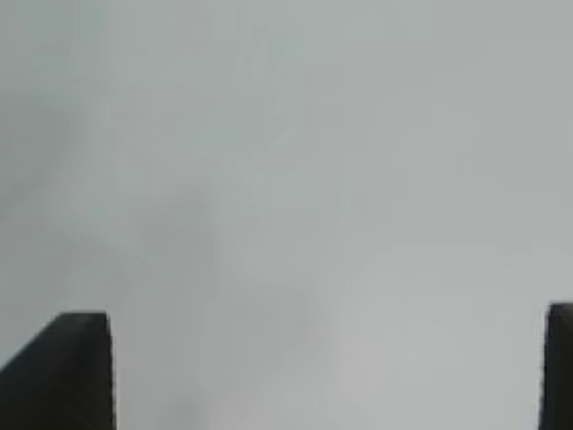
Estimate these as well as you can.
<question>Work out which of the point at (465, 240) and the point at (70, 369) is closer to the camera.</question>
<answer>point at (70, 369)</answer>
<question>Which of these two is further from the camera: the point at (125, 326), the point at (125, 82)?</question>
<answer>point at (125, 82)</answer>
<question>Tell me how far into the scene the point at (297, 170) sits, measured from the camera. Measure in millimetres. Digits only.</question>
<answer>378</answer>
